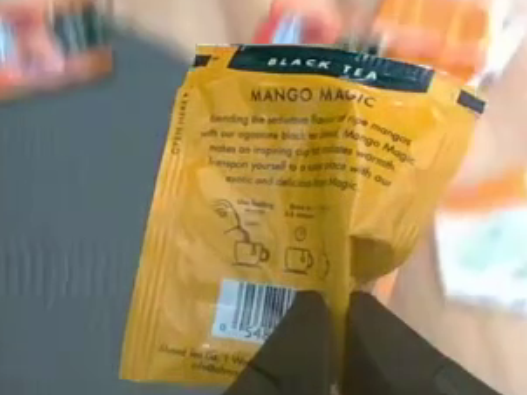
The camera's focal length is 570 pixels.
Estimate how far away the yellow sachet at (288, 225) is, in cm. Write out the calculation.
Real span ~ 5.4 cm
Opposite edges: (155, 196), (409, 252)
Span in pixels = sqrt((409 - 155)**2 + (252 - 196)**2) = 260 px
Distance = focal length * real span / span in pixels = 570 * 5.4 / 260 = 11.8 cm
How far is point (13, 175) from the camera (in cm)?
28.2
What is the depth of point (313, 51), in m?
0.12
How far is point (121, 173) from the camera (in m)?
0.29
